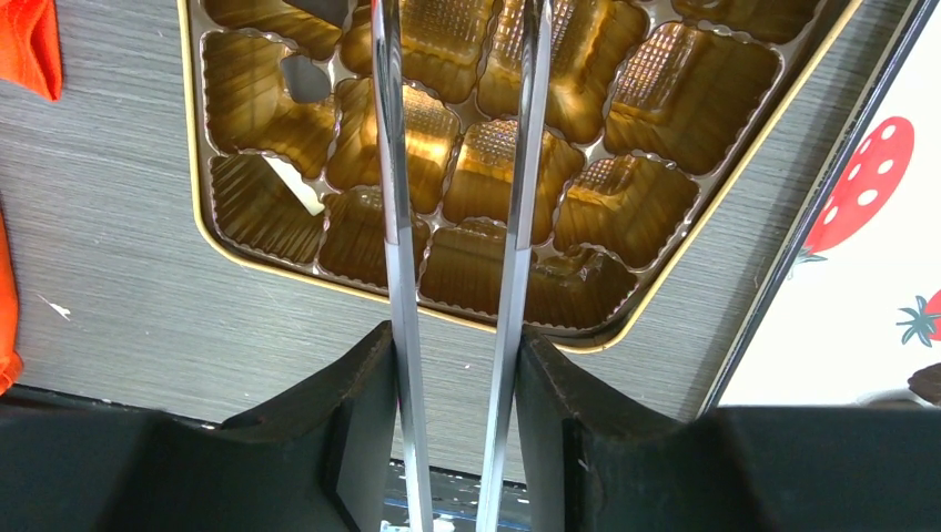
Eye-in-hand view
- Viewed in portrait after a clockwise quarter-turn, does the orange cloth at 30,58 lie toward the bottom or top?
= top
- Hooking the orange cloth at 30,58 and towing it leftward across the picture would take it which way, away from the centre or toward the centre?
= away from the centre
- Is the part of the gold tin at 680,72 lost if only the right half of the frame is kept?
= no
